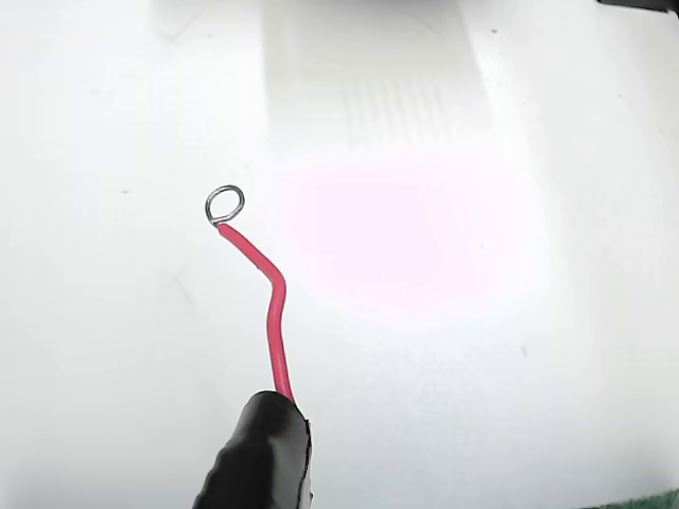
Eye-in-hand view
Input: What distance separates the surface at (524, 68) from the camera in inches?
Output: 12.2
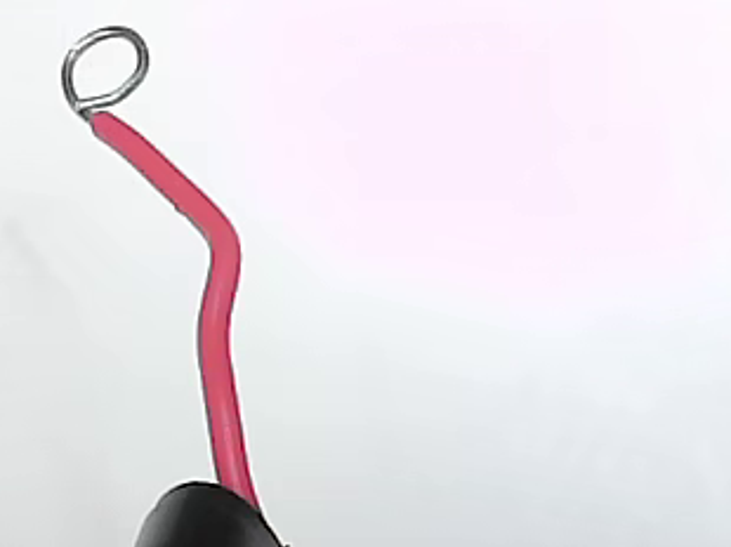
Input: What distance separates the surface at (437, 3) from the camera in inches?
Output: 10.8
